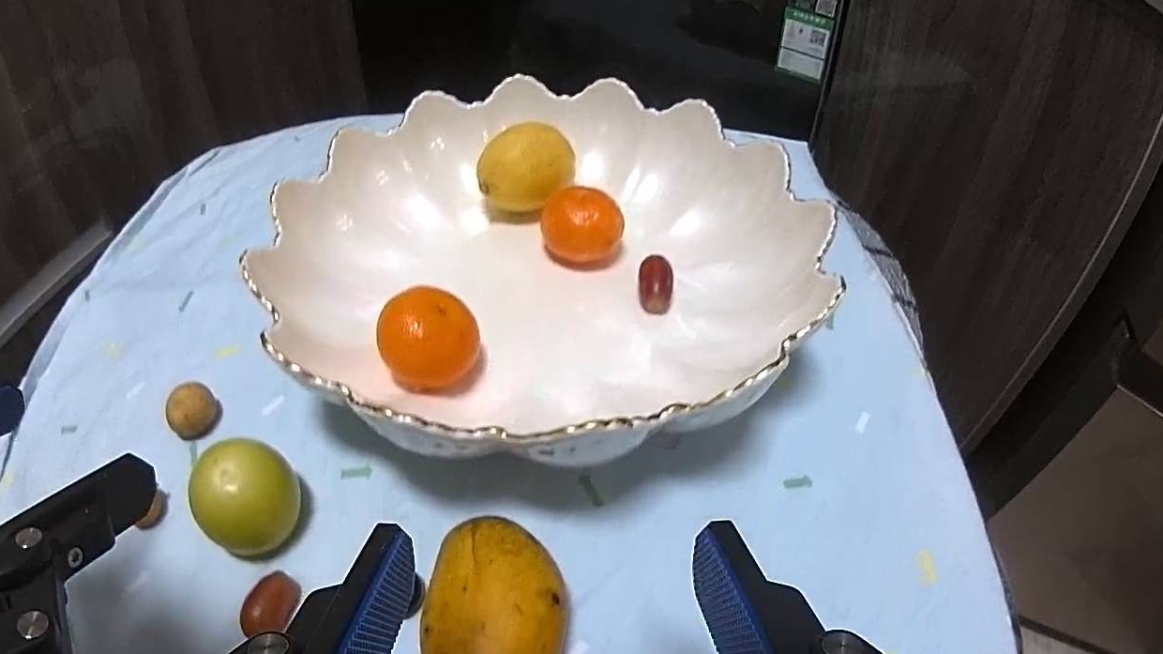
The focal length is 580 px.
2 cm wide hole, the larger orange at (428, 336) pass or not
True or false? False
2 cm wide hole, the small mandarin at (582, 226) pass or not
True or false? False
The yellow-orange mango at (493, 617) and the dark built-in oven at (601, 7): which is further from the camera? Farther: the dark built-in oven
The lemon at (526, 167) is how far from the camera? Its depth is about 30.9 cm.
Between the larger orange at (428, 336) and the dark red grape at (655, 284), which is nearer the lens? The larger orange, I think.
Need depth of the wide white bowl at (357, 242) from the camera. Depth: 30.5 cm.
